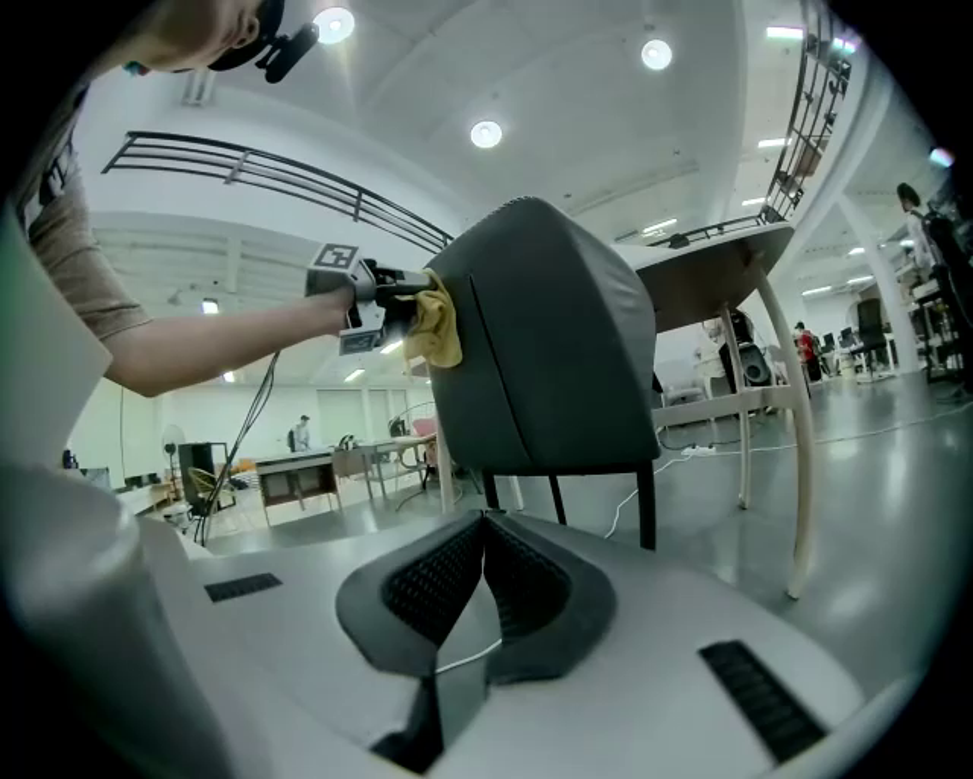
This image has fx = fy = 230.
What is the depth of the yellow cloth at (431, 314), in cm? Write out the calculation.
Actual size ≈ 16.4 cm
Opposite edges: (431, 271), (433, 365)
Apparent size = √((433 - 431)² + (365 - 271)²) = 94 px
Distance = focal length × actual size / apparent size = 230 × 16.4 / 94 = 40.1 cm
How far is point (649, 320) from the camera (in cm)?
28.1
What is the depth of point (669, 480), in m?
1.03
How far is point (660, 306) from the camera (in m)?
0.51
